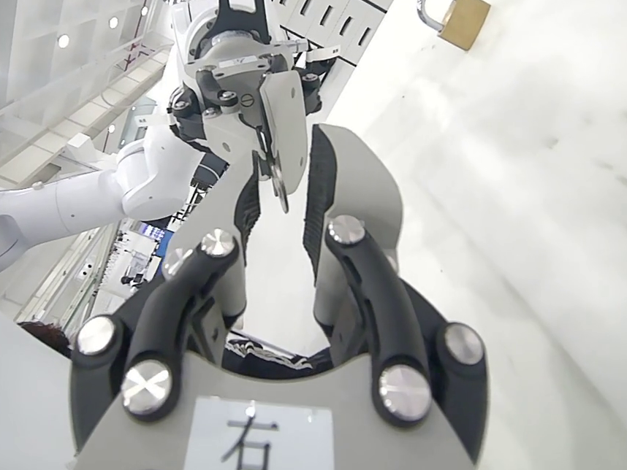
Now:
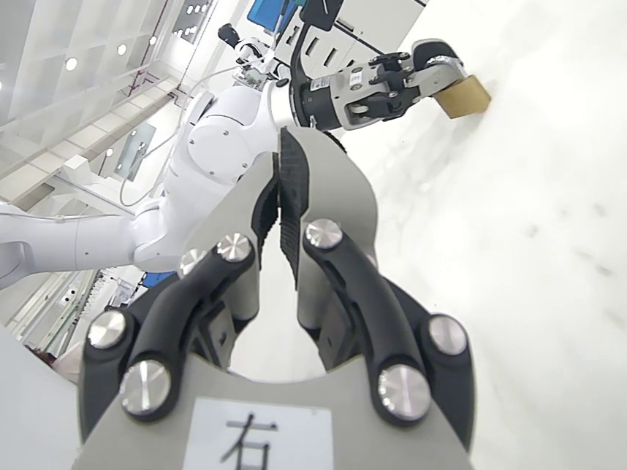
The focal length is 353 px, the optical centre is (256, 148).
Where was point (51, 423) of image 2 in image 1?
[51, 405]
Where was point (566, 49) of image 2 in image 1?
out of view
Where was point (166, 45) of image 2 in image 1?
[159, 15]
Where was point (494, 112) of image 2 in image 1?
[496, 56]
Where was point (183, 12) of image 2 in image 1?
out of view
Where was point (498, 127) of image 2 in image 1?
[501, 72]
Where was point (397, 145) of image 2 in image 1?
[392, 101]
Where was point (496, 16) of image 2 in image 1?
out of view
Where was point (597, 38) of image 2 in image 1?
out of view
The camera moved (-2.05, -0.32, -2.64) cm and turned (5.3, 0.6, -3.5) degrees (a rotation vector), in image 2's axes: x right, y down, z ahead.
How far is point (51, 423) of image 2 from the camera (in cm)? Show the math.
Same point in image 1: (51, 405)
Lens distortion: too large to triangulate
Depth by eye ~ 35.0 cm
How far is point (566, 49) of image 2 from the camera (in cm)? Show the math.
Same point in image 1: out of view, so can't triangulate
Depth by eye ~ 23.2 cm
